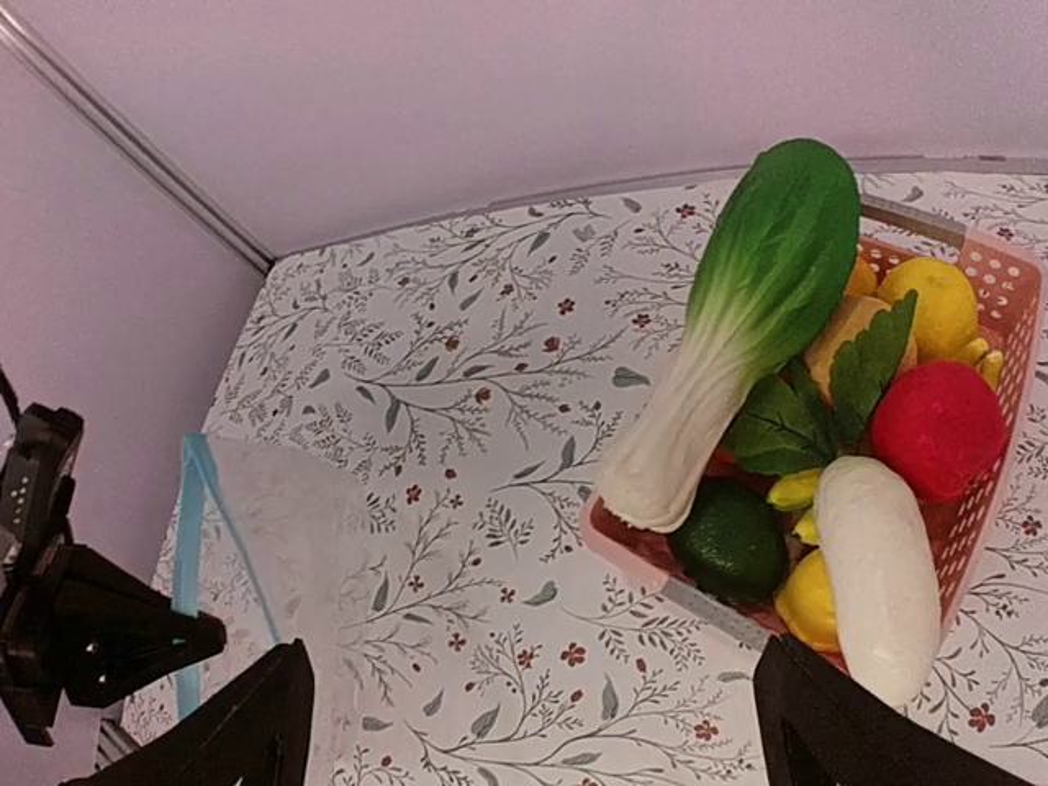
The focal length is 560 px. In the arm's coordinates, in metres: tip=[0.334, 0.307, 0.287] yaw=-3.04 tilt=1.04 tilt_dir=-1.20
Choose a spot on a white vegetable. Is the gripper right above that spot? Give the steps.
White vegetable: at (868, 514)
Spot straight below the gripper: (714, 675)
Gap right in the image: about 0.095 m
Gap up in the image: about 0.059 m
Image right, in the arm's axes = (cos(yaw), sin(yaw)) = (cos(-3.04), sin(-3.04)) = (-0.995, -0.101)
Image up, in the arm's axes = (-sin(yaw), cos(yaw)) = (0.101, -0.995)
Move = gap right * image right + gap up * image up = 0.095 * (-0.995, -0.101) + 0.059 * (0.101, -0.995) = (-0.089, -0.068) m
Goal = tip + move = (0.334, 0.307) + (-0.089, -0.068) = (0.245, 0.239) m
Distance to move = sqrt((-0.089)^2 + (-0.068)^2) = 0.112 m
Lined up (within 0.02 m)? 0.112 >= 0.02, so no
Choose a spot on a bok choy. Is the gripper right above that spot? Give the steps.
Bok choy: at (773, 274)
Spot straight below the gripper: (714, 675)
Gap right in the image: about 0.079 m
Gap up in the image: about 0.181 m
Image right, in the arm's axes = (cos(yaw), sin(yaw)) = (cos(-3.04), sin(-3.04)) = (-0.995, -0.101)
Image up, in the arm's axes = (-sin(yaw), cos(yaw)) = (0.101, -0.995)
Move = gap right * image right + gap up * image up = 0.079 * (-0.995, -0.101) + 0.181 * (0.101, -0.995) = (-0.060, -0.188) m
Goal = tip + move = (0.334, 0.307) + (-0.060, -0.188) = (0.274, 0.119) m
Distance to move = sqrt((-0.060)^2 + (-0.188)^2) = 0.197 m
Lined up (within 0.02 m)? 0.197 >= 0.02, so no
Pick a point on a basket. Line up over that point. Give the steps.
Basket: at (1006, 277)
Spot straight below the gripper: (714, 675)
Gap right in the image: about 0.253 m
Gap up in the image: about 0.194 m
Image right, in the arm's axes = (cos(yaw), sin(yaw)) = (cos(-3.04), sin(-3.04)) = (-0.995, -0.101)
Image up, in the arm's axes = (-sin(yaw), cos(yaw)) = (0.101, -0.995)
Move = gap right * image right + gap up * image up = 0.253 * (-0.995, -0.101) + 0.194 * (0.101, -0.995) = (-0.232, -0.219) m
Goal = tip + move = (0.334, 0.307) + (-0.232, -0.219) = (0.102, 0.088) m
Distance to move = sqrt((-0.232)^2 + (-0.219)^2) = 0.319 m
Lined up to begin with (within 0.02 m)? 0.319 >= 0.02, so no
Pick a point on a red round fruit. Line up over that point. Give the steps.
Red round fruit: at (940, 433)
Spot straight below the gripper: (714, 675)
Gap right in the image: about 0.146 m
Gap up in the image: about 0.092 m
Image right, in the arm's axes = (cos(yaw), sin(yaw)) = (cos(-3.04), sin(-3.04)) = (-0.995, -0.101)
Image up, in the arm's axes = (-sin(yaw), cos(yaw)) = (0.101, -0.995)
Move = gap right * image right + gap up * image up = 0.146 * (-0.995, -0.101) + 0.092 * (0.101, -0.995) = (-0.136, -0.106) m
Goal = tip + move = (0.334, 0.307) + (-0.136, -0.106) = (0.198, 0.201) m
Distance to move = sqrt((-0.136)^2 + (-0.106)^2) = 0.172 m
Lined up to begin with (within 0.02 m)? 0.172 >= 0.02, so no
